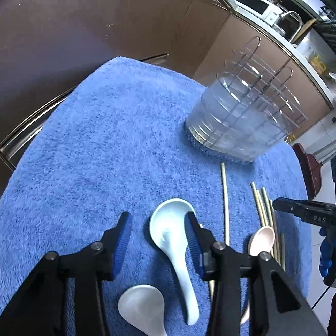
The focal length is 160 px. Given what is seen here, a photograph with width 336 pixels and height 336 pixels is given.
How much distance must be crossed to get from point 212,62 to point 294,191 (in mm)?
978

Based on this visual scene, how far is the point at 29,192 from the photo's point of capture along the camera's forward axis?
0.113 m

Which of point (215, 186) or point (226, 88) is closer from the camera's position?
point (226, 88)

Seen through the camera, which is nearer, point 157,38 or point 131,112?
point 131,112

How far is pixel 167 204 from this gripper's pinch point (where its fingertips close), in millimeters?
27

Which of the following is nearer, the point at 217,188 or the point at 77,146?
the point at 77,146

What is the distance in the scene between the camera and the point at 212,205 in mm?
189

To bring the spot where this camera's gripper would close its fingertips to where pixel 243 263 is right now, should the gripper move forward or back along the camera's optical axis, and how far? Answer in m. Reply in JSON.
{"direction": "back", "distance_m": 0.063}

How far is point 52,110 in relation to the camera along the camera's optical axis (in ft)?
0.713

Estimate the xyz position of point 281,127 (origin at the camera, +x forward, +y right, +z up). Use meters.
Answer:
(0.170, 0.154, 0.056)

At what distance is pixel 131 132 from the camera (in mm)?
192

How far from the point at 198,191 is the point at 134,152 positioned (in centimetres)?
9.0

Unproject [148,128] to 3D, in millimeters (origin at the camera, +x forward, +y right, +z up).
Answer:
(206, -25, 52)

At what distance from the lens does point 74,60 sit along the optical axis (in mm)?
187

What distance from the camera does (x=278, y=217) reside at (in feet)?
0.759

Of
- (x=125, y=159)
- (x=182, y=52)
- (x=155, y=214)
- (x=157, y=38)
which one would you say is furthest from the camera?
(x=182, y=52)

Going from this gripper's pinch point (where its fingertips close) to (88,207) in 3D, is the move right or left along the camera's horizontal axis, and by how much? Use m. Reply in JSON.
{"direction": "left", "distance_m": 0.068}

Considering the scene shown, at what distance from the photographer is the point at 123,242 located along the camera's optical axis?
3.47 inches

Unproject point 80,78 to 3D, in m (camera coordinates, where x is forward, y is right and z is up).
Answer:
(0.233, -0.163, 0.174)

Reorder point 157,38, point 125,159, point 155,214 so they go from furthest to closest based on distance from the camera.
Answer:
point 157,38 → point 125,159 → point 155,214

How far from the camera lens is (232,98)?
0.500 ft

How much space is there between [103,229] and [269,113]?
8.80 inches

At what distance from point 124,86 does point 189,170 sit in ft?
0.556

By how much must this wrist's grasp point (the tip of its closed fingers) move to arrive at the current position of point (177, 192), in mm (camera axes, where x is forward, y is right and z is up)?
(50, 19, 12)

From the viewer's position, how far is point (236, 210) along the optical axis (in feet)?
0.660

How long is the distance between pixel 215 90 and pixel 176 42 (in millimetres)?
456

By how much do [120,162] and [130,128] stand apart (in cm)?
5.2
